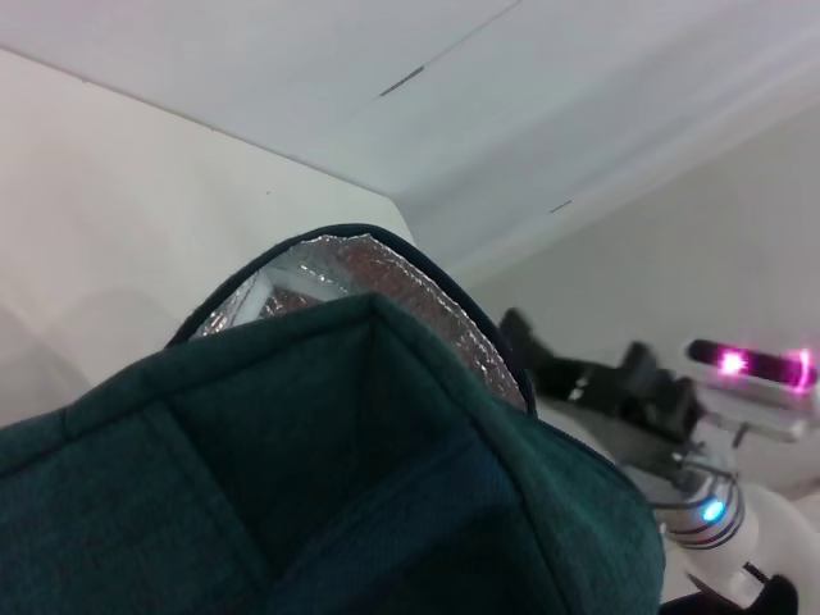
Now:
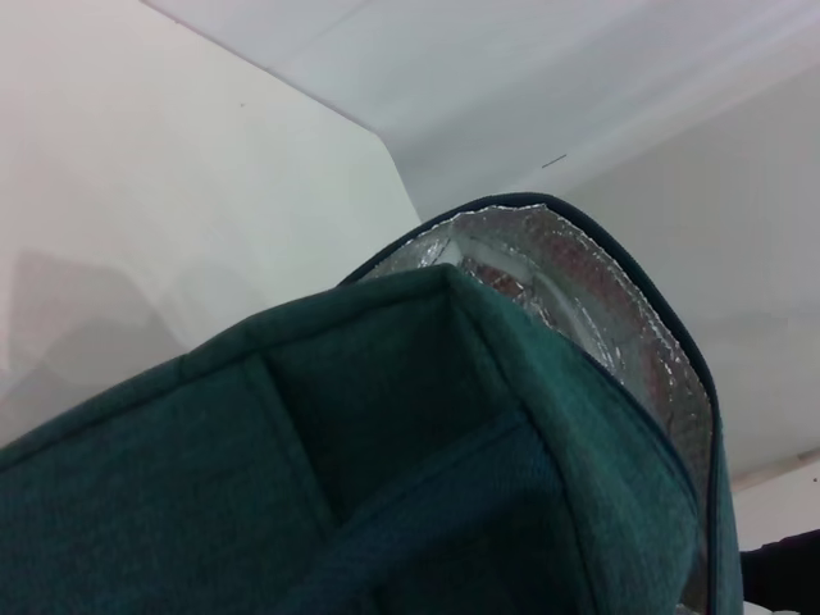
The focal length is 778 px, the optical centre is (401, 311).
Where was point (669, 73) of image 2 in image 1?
[659, 128]
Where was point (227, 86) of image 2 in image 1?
[252, 178]
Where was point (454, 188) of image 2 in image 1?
[464, 237]
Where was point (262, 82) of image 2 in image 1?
[282, 169]
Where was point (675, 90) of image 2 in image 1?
[668, 141]
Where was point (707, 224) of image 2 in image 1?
[710, 261]
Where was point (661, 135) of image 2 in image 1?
[661, 179]
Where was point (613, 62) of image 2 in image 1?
[602, 124]
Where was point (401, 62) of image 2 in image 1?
[404, 141]
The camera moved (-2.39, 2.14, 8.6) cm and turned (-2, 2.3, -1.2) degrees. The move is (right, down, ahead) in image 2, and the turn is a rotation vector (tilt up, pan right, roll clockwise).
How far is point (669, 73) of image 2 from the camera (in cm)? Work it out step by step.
Same point in image 1: (659, 128)
Lens distortion: small
Without the rotation = (659, 128) rotated by (2, -2.3, 1.2) degrees = (631, 107)
Shift in x = 631 - 669 = -38 px
Pixels from centre = 631 - 401 = 230 px
Depth = (focal length × move right - pixels from centre × move ahead) / shift = (778 × (-2.39) - 230 × 8.6) / (-38) = (-1859.42 - 1978) / (-38) = -3837.42 / (-38) = 101.0 cm
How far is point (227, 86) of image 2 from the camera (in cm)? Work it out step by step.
Same point in image 1: (252, 178)
Lens distortion: small
Without the rotation = (252, 178) rotated by (2, -2.3, 1.2) degrees = (221, 145)
Shift in y = 145 - 86 = 59 px
Pixels from centre = 145 - 311 = -166 px
Depth = (focal length × move down - pixels from centre × move ahead) / shift = (778 × 2.14 - (-166) × 8.6) / 59 = (1664.92 - (-1427.6)) / 59 = 3092.52 / 59 = 52.4 cm
